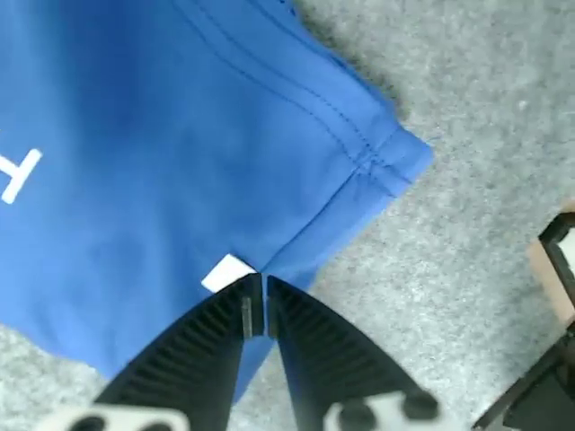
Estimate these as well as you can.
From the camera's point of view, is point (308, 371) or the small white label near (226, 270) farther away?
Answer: The small white label near (226, 270).
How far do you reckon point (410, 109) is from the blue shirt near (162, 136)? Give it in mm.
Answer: 93 millimeters.
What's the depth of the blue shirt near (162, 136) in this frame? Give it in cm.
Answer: 14.7 centimeters.
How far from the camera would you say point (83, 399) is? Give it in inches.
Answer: 8.8 inches.
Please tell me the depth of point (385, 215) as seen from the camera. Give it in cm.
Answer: 17.6 centimeters.
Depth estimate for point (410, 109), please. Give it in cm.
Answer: 15.5 centimeters.
